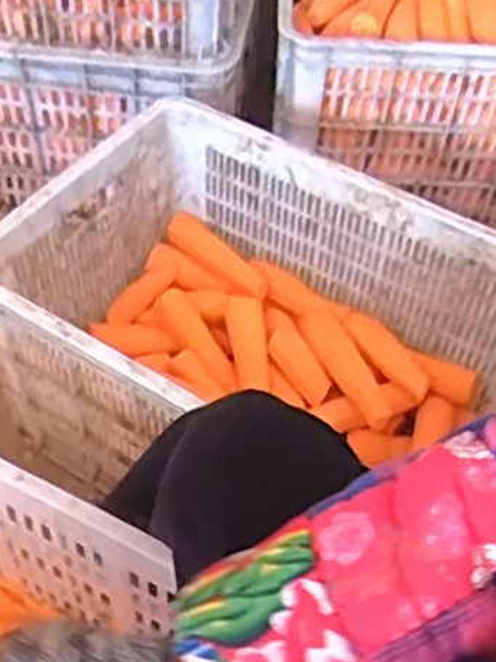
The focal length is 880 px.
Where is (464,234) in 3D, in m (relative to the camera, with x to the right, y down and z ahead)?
(0.219, -0.095, 0.917)

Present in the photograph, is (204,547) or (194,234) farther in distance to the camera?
(194,234)

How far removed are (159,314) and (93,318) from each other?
0.268 feet

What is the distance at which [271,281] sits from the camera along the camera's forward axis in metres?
1.105

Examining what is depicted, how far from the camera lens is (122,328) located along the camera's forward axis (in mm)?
1092

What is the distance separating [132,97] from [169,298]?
25.1cm

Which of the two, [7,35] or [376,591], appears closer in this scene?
[376,591]

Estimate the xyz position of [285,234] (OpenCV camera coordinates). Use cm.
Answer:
(4.4, -11.3, 108.1)

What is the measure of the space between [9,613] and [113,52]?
660 millimetres

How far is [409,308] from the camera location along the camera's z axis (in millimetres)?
1027

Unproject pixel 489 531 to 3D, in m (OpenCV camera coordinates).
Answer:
(0.090, 0.075, 0.324)

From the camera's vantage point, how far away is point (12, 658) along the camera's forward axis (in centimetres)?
31.6

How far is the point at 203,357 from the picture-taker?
1.066m

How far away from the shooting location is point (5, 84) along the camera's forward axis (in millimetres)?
1143

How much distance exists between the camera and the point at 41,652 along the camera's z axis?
0.319m

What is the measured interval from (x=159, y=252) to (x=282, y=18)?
0.315m

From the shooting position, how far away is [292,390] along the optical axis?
3.370 ft

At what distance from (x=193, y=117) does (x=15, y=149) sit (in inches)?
12.73

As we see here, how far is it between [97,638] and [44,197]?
2.170ft

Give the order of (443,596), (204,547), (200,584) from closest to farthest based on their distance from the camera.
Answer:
1. (443,596)
2. (200,584)
3. (204,547)

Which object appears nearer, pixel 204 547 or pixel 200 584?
pixel 200 584

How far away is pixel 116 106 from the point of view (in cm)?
114.1

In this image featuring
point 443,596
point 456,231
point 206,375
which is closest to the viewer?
point 443,596
